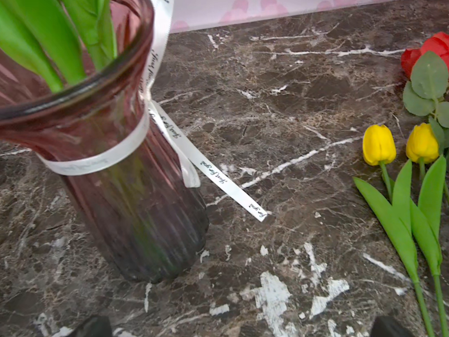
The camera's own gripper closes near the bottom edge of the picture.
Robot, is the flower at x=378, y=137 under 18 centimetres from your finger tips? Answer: no
